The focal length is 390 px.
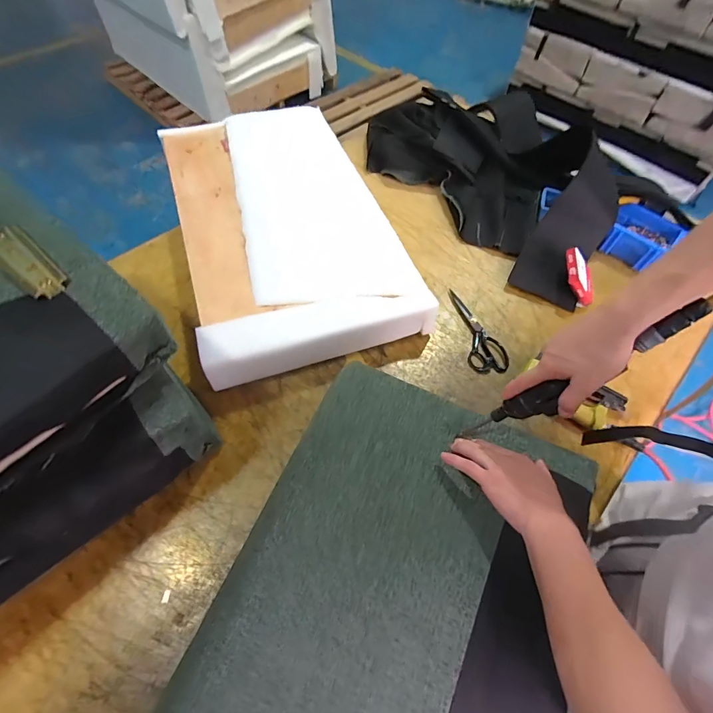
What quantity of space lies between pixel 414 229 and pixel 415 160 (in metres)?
0.212

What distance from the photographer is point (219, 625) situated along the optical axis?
45.8 cm

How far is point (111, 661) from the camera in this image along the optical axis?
0.524 metres

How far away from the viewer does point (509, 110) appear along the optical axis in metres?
1.092

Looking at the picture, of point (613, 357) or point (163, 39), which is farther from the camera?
point (163, 39)

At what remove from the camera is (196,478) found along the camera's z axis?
2.139 ft

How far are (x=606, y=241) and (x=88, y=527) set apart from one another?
1.185 meters

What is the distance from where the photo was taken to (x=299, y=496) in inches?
20.76

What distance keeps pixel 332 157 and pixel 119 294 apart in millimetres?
676

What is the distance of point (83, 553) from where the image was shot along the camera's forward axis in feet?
1.921

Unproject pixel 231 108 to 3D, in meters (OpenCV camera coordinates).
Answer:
(-0.712, -1.406, 2.189)

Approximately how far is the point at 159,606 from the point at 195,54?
7.867 ft

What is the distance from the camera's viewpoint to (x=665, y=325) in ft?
1.312

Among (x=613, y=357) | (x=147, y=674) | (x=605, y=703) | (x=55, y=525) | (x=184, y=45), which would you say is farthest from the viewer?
(x=184, y=45)

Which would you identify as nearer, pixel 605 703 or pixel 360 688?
pixel 605 703

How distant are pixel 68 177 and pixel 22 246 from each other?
6.820ft

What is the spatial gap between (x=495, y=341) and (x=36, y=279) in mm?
767

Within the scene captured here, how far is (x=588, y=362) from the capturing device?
422mm

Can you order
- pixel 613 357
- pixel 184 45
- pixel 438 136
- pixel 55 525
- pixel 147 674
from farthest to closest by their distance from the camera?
pixel 184 45, pixel 438 136, pixel 147 674, pixel 55 525, pixel 613 357

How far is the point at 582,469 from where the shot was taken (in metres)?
0.590

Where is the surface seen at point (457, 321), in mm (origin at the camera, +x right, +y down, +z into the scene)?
(223, -77, 848)

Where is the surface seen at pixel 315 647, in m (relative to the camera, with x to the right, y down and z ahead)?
(-0.048, 0.340, 0.450)

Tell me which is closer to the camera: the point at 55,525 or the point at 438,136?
the point at 55,525
